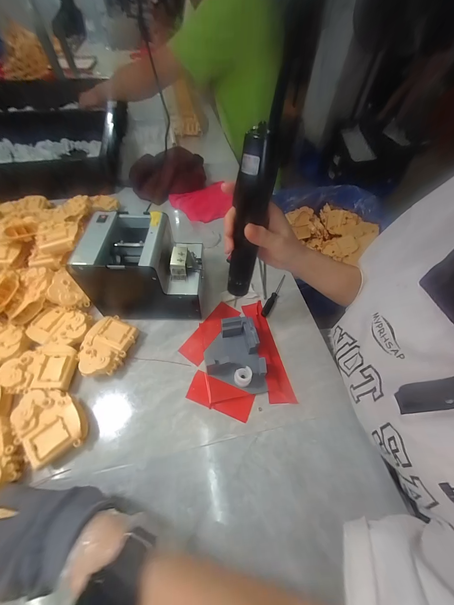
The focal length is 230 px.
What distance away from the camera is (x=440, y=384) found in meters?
0.204

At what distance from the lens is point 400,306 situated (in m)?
0.253

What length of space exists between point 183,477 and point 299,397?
0.198 meters

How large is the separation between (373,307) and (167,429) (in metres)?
0.329

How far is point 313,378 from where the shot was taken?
0.378m

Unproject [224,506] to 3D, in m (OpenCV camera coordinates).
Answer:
(-0.003, 0.253, 0.285)

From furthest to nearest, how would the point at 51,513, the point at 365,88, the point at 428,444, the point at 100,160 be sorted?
the point at 365,88 → the point at 100,160 → the point at 51,513 → the point at 428,444

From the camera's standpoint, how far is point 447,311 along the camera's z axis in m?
0.197

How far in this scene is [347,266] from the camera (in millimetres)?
352

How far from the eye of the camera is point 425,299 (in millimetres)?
225

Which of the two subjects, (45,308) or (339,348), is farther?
(45,308)

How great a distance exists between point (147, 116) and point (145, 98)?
3.15 inches

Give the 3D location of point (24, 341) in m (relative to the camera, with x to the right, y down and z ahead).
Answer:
(-0.329, 0.064, 0.373)

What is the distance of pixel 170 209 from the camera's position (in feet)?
2.070

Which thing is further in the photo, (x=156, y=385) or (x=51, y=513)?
(x=156, y=385)

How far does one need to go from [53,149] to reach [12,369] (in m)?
0.798

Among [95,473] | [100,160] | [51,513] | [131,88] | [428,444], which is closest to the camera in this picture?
[428,444]

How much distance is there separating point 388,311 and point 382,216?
698 millimetres

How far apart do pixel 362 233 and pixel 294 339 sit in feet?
1.773

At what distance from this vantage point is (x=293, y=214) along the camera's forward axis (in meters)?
0.846

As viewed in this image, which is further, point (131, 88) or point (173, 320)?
point (131, 88)

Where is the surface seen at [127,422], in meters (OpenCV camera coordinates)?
(-0.146, 0.176, 0.337)

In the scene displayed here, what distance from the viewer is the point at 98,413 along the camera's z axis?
345 millimetres
